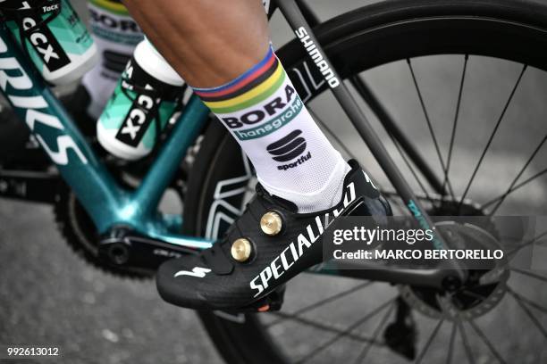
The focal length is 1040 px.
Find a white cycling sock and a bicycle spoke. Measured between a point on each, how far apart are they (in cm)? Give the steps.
White cycling sock: pixel (279, 136), depth ≈ 109.9 cm
Bicycle spoke: pixel (453, 131), depth ≈ 132.3 cm
Offset across the image ≈ 22.4 cm
Depth offset = 132.3 - 109.9 = 22.4 cm
Total distance = √(offset across the image² + depth offset²) = √(22.4² + 22.4²) = 31.7 cm
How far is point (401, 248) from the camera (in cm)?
125.0
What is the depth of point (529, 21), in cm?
113.9
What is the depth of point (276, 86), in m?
1.085
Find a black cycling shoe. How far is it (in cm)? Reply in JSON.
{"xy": [262, 252], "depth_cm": 117.8}
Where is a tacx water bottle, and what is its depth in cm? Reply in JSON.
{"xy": [140, 104], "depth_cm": 128.8}
